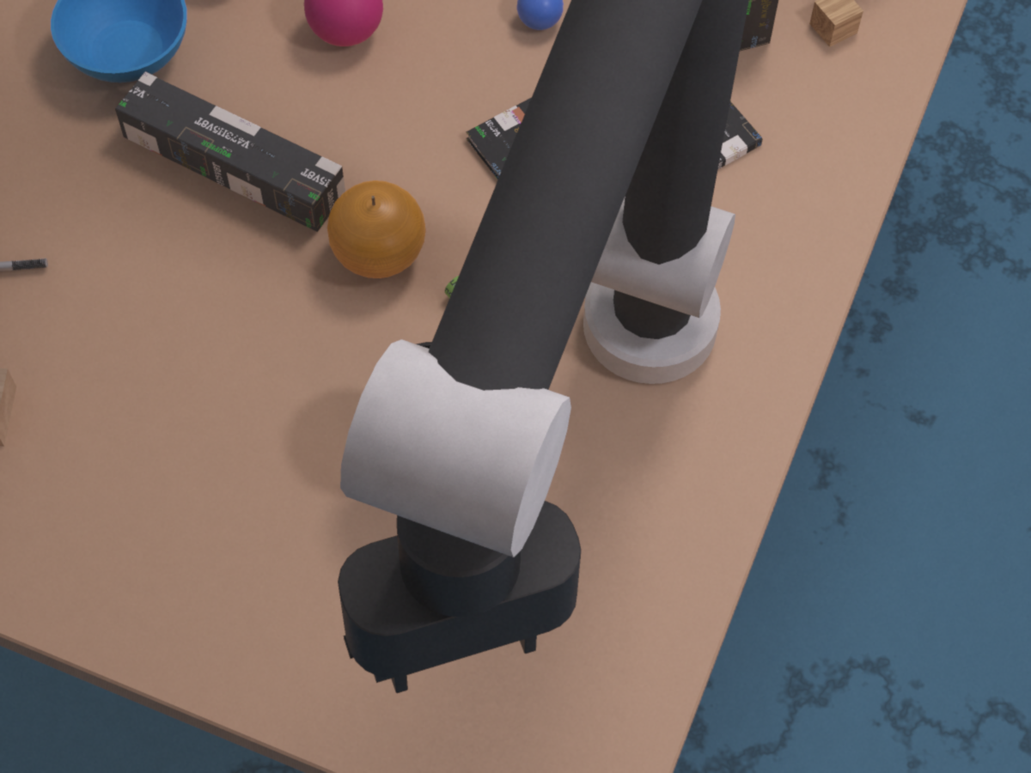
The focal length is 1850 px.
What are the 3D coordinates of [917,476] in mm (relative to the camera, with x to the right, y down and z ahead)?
(466, 104, 2150)

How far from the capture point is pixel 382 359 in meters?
0.86

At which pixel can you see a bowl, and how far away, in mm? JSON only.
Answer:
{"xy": [118, 35], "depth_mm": 1582}

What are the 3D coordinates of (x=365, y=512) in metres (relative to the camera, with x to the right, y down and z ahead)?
(-0.112, 0.094, 1.378)

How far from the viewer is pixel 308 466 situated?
1.40m

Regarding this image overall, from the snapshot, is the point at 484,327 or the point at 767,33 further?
the point at 767,33

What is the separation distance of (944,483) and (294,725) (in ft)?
3.52

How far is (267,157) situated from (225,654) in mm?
405

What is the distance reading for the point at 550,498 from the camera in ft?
4.54

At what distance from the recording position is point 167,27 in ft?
5.17

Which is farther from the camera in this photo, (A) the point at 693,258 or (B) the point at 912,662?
(B) the point at 912,662

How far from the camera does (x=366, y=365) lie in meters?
1.44

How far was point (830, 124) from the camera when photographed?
5.081ft

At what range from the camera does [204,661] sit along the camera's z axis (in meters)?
1.32

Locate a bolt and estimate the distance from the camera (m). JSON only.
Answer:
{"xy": [23, 264], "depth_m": 1.468}

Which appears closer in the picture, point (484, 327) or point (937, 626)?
point (484, 327)

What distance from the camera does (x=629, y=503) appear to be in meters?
1.38

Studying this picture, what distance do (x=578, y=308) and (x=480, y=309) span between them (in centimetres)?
5.2

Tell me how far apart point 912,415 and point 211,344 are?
1026 millimetres
